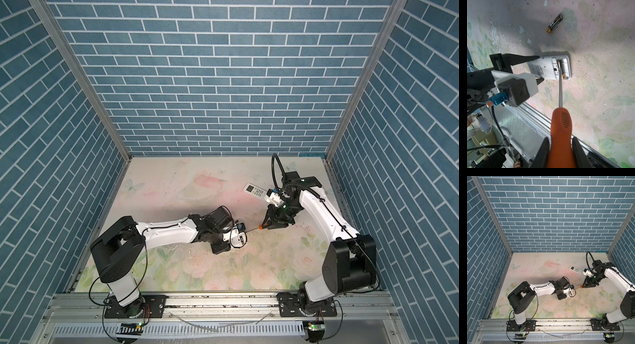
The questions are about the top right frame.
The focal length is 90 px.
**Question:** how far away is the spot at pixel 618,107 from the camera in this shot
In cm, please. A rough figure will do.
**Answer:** 18 centimetres

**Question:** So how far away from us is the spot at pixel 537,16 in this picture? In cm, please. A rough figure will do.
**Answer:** 23 centimetres

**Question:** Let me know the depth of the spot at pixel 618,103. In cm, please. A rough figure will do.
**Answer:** 18 centimetres

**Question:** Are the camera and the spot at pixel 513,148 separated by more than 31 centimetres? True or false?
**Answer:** true

